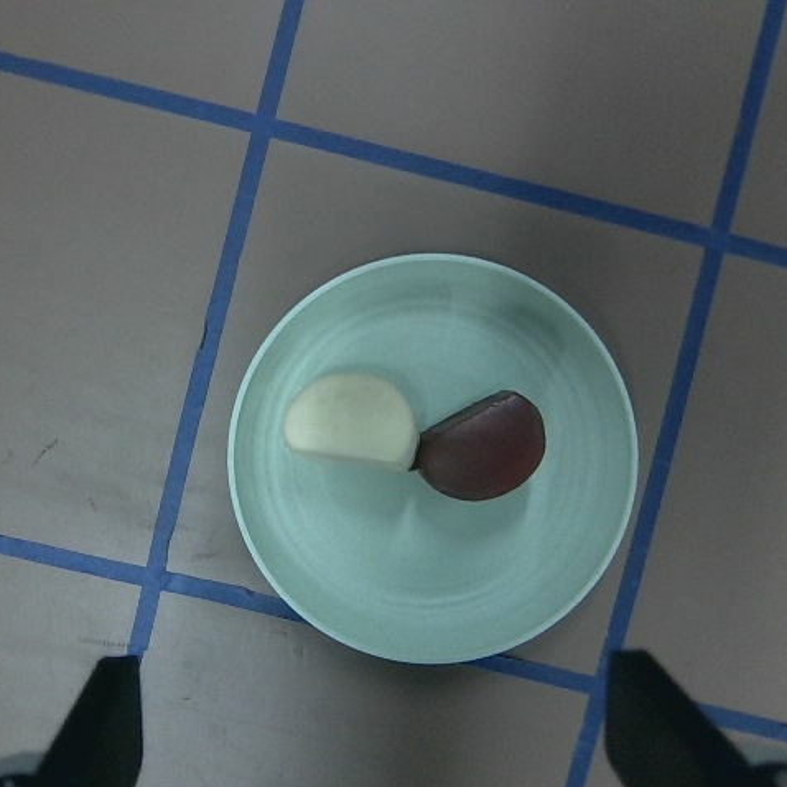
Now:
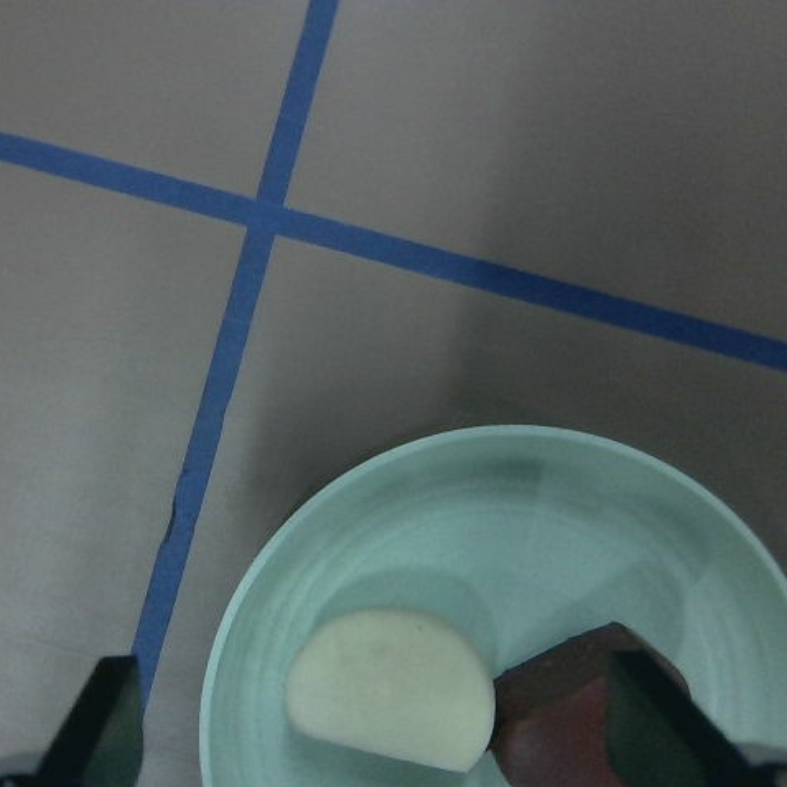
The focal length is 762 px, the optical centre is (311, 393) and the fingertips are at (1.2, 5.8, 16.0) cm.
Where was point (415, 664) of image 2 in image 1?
[365, 399]
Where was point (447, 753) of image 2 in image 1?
[385, 451]
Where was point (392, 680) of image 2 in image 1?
[350, 410]
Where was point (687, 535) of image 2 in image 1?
[548, 332]
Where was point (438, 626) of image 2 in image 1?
[380, 379]
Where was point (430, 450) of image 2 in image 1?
[376, 272]
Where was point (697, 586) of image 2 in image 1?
[557, 368]
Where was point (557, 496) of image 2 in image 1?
[463, 310]
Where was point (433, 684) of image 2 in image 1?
[376, 411]
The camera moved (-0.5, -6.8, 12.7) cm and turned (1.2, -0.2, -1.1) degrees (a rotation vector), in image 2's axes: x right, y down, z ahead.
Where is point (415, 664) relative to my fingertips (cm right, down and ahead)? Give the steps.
In image 1: (365, 399)
Lens distortion: small
With the camera's turn undone = (365, 399) rotated by (-1.2, 0.2, 1.1) degrees = (367, 416)
Parallax in y = 416 − 664 = -248 px
Pixels from centre = 416 − 393 = 23 px
Depth = (focal length × move down − pixels from centre × move ahead) / parallax = (762 × (-6.8) − 23 × 12.7) / (-248) = (-5181.6 − 292.1) / (-248) = -5473.7 / (-248) = 22.1 cm
Right of the camera = (x − centre x) × depth / focal length = (415 − 311) × 22.1 / 762 = 3.0 cm
Down from the camera = (y − centre y) × depth / focal length = (664 − 393) × 22.1 / 762 = 7.9 cm
From the fingertips = (right, down, depth) − fingertips = (3.0, 7.9, 22.1) − (1.2, 5.8, 16.0) = (1.8, 2.1, 6.1) cm
Between the fingers? no
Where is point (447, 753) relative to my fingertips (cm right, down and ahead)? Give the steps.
In image 1: (385, 451)
Lens distortion: small
With the camera's turn undone = (385, 451) rotated by (-1.2, 0.2, 1.1) degrees = (387, 469)
Parallax in y = 469 − 753 = -284 px
Pixels from centre = 469 − 393 = 76 px
Depth = (focal length × move down − pixels from centre × move ahead) / parallax = (762 × (-6.8) − 76 × 12.7) / (-284) = (-5181.6 − 965.2) / (-284) = -6146.8 / (-284) = 21.6 cm
Right of the camera = (x − centre x) × depth / focal length = (447 − 311) × 21.6 / 762 = 3.9 cm
Down from the camera = (y − centre y) × depth / focal length = (753 − 393) × 21.6 / 762 = 10.2 cm
From the fingertips = (right, down, depth) − fingertips = (3.9, 10.2, 21.6) − (1.2, 5.8, 16.0) = (2.7, 4.4, 5.6) cm
Between the fingers? no
